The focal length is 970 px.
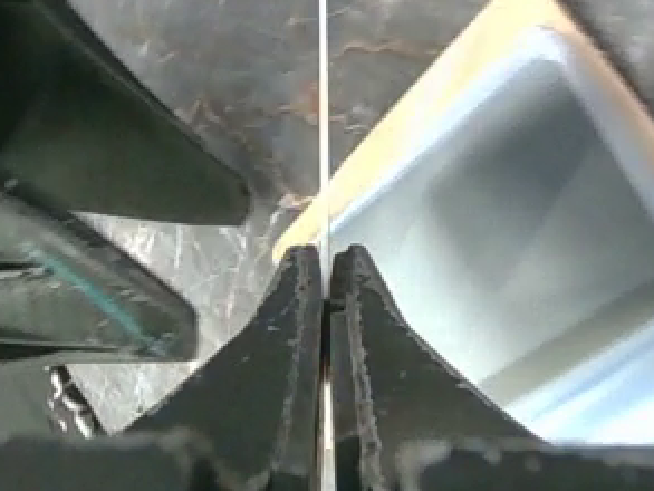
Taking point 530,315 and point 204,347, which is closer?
point 530,315

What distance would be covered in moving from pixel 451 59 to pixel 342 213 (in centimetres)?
4.9

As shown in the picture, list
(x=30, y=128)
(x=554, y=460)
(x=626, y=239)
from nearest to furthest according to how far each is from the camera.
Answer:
(x=554, y=460) → (x=626, y=239) → (x=30, y=128)

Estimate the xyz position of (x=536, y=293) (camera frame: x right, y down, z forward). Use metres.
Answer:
(0.045, 0.010, 0.206)

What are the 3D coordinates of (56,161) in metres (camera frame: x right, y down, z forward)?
(-0.071, -0.022, 0.255)

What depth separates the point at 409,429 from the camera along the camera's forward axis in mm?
82

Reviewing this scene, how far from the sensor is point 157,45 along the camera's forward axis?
11.78 inches

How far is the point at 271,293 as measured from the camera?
0.12 m

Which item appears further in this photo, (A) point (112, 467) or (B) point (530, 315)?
(B) point (530, 315)

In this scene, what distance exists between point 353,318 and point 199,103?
18.5cm

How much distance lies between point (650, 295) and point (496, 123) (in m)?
0.05

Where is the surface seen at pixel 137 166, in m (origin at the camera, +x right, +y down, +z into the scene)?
(-0.050, -0.021, 0.254)

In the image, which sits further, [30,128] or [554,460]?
[30,128]

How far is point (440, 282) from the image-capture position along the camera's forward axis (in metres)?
0.22

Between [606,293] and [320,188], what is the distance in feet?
0.28

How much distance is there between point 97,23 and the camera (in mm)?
323

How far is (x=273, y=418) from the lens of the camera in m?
0.08

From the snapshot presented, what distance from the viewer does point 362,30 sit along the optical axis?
0.24 m

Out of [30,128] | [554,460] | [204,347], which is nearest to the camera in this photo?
[554,460]

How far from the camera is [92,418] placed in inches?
12.84

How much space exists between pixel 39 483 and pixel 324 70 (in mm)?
223

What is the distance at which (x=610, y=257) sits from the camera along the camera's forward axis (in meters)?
0.20

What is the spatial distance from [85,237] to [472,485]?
17.8 cm
